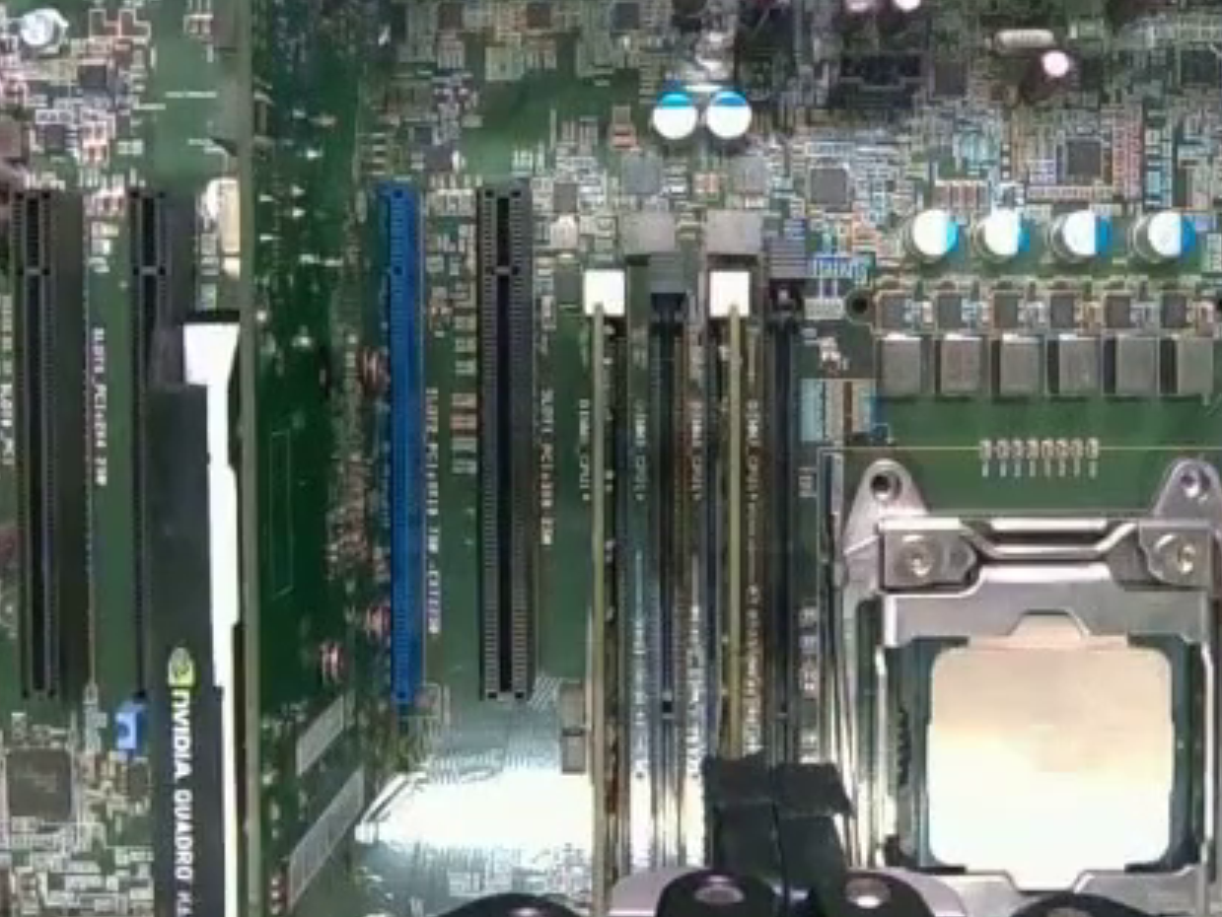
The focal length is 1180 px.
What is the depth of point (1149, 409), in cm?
21.3
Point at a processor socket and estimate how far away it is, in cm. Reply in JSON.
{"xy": [1040, 746], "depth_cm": 20.6}
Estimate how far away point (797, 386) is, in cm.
21.1
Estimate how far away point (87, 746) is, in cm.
21.3
